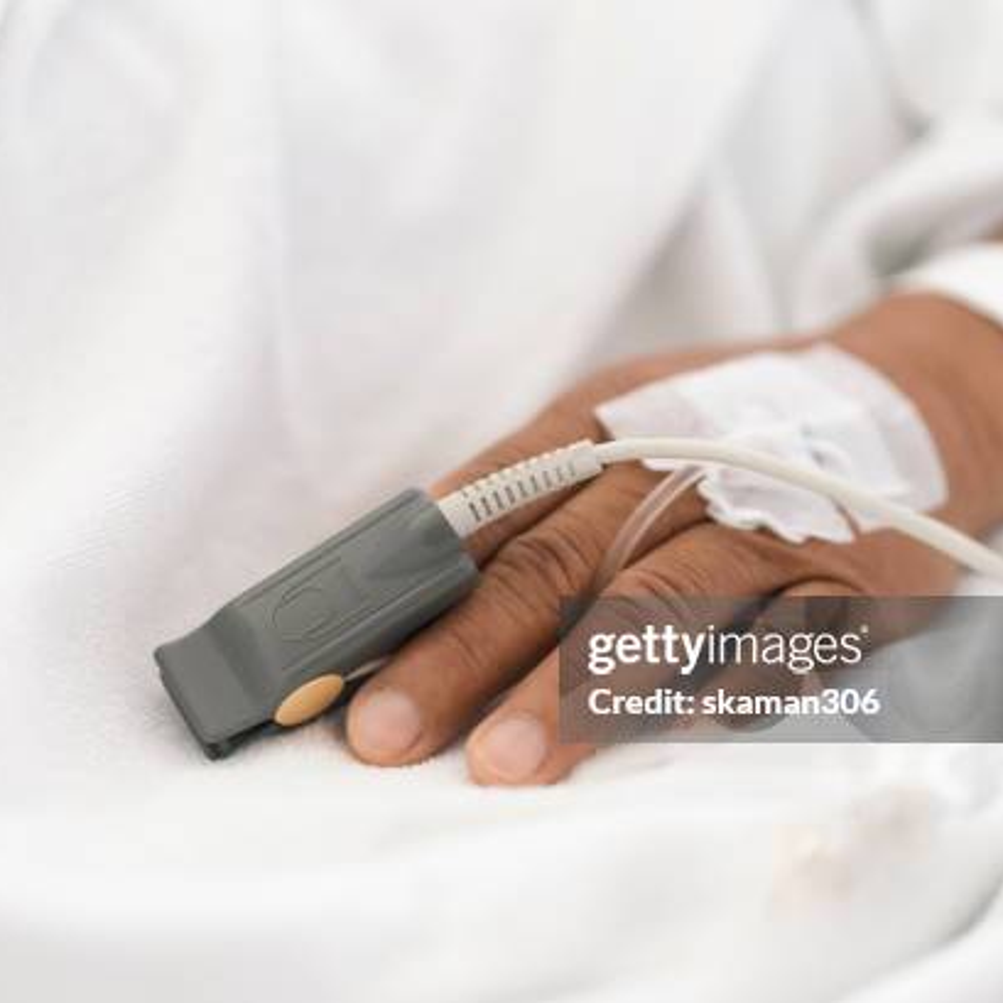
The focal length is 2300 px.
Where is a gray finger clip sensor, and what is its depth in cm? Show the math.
Position in the image: (317, 624)
Edge pixels: (185, 714), (454, 530)
Apparent size = √((454 − 185)² + (714 − 530)²) = 326 px
True size ≈ 5.8 cm
Depth = focal length × true size ÷ apparent size = 2300 × 5.8 ÷ 326 = 40.9 cm
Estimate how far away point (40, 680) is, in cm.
40.5
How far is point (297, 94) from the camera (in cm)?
47.9
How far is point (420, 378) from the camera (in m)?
0.496
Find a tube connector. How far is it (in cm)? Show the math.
Position in the image: (518, 486)
Edge pixels: (447, 518), (594, 452)
Apparent size = √((594 − 447)² + (518 − 452)²) = 161 px
True size ≈ 2.9 cm
Depth = focal length × true size ÷ apparent size = 2300 × 2.9 ÷ 161 = 41.4 cm
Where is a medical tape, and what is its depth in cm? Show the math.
Position in the image: (790, 430)
Edge pixels: (597, 408), (942, 467)
Apparent size = √((942 − 597)² + (467 − 408)²) = 350 px
True size ≈ 7.1 cm
Depth = focal length × true size ÷ apparent size = 2300 × 7.1 ÷ 350 = 46.7 cm
